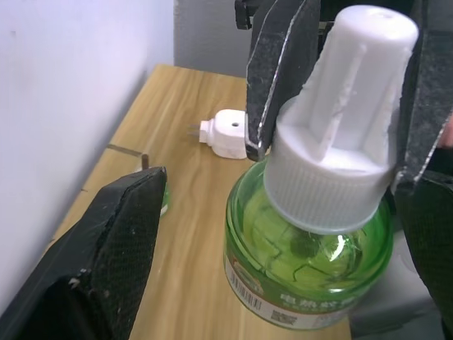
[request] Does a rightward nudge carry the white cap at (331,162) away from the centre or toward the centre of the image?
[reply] away from the centre
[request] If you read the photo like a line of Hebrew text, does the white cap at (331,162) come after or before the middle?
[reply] before
